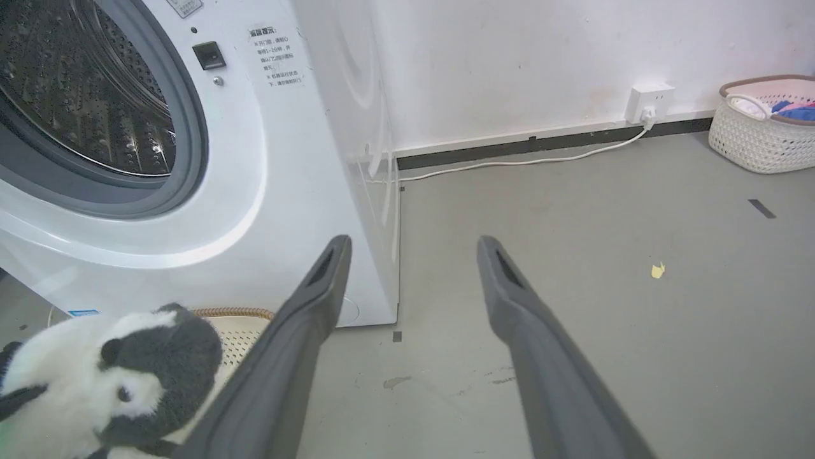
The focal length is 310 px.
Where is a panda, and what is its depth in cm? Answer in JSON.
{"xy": [109, 378], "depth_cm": 25.0}
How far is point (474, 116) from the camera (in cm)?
84.9
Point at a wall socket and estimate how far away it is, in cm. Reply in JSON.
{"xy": [649, 94], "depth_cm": 78.0}
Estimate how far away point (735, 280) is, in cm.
54.2
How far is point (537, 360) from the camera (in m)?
0.068
